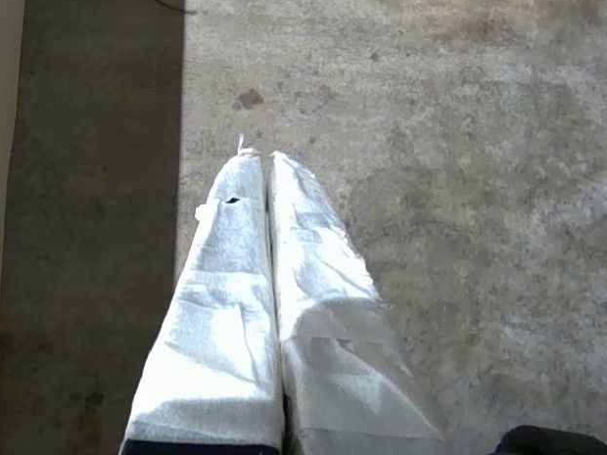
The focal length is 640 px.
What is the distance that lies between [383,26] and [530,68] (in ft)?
0.53

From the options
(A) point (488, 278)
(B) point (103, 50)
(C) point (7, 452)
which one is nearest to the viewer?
(C) point (7, 452)

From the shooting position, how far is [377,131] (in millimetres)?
671

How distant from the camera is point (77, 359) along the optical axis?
584mm

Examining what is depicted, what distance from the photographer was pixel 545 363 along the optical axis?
677 millimetres

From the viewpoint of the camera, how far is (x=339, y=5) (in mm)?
680

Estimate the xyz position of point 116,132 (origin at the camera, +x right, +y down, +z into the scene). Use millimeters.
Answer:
(-189, -95, 616)

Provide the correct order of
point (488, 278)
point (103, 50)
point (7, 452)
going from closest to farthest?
point (7, 452) → point (103, 50) → point (488, 278)

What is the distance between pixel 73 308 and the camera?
1.931 feet

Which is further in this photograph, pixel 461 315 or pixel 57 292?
pixel 461 315

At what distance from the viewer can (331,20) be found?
0.68 m

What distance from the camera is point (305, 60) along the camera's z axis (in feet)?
2.18

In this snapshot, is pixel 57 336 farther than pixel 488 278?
No

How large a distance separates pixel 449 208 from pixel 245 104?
0.769 feet

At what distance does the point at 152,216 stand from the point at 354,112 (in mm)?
235

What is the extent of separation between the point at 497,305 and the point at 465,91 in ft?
0.73

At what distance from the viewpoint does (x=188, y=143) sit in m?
0.63

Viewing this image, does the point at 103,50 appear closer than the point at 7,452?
No

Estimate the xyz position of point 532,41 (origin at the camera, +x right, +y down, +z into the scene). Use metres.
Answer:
(0.241, -0.200, 0.717)

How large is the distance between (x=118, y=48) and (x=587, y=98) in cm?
49.8

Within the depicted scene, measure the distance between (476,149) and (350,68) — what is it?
15.5 cm

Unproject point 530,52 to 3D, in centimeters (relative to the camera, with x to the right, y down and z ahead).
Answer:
(23.8, -18.8, 71.5)

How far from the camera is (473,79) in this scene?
27.51 inches
